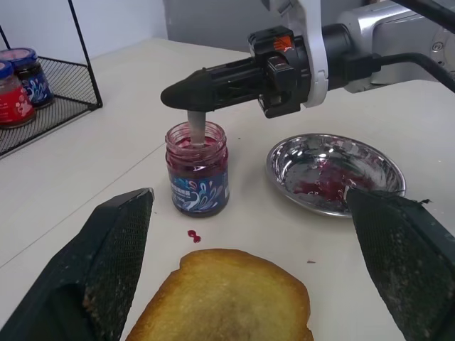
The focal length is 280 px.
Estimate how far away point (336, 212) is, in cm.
24.5
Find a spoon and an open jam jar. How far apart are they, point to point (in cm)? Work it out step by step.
Spoon: at (195, 128), depth: about 23.8 cm
Open jam jar: at (197, 168), depth: about 23.4 cm
Gap across the image: about 3.4 cm
Depth gap = 23.8 - 23.4 = 0.4 cm
Total distance = sqrt(gap across the image^2 + depth gap^2) = sqrt(3.4^2 + 0.4^2) = 3.4 cm
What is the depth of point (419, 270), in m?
0.065
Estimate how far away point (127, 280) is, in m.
0.075
